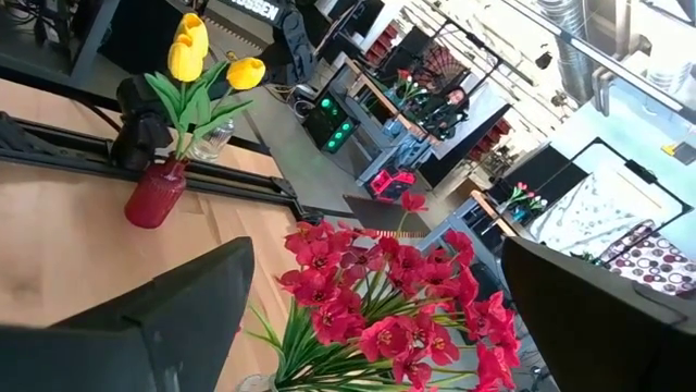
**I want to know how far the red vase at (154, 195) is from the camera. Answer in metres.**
0.51 metres

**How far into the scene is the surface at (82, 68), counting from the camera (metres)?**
1.64 metres

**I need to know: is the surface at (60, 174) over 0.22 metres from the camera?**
yes

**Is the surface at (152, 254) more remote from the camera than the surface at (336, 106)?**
no

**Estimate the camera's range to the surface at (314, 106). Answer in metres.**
3.96 metres

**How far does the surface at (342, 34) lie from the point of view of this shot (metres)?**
4.00 metres

